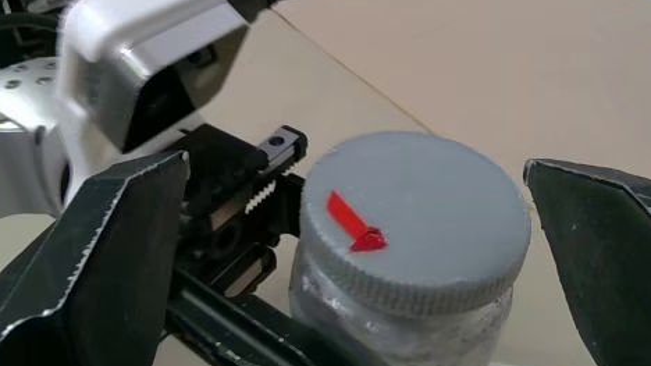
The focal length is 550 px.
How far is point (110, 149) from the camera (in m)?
0.16
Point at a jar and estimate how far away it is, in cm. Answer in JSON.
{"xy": [411, 301], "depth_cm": 10.2}
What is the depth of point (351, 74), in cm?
55.4
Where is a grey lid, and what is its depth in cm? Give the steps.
Pixel: (451, 216)
Opposite edges: (300, 214), (529, 233)
Size in the image = sqrt((529 - 300)**2 + (233 - 214)**2) = 230 px
True size ~ 4.6 cm
Distance = focal length * true size / size in the image = 550 * 4.6 / 230 = 11.0 cm
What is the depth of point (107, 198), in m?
0.07
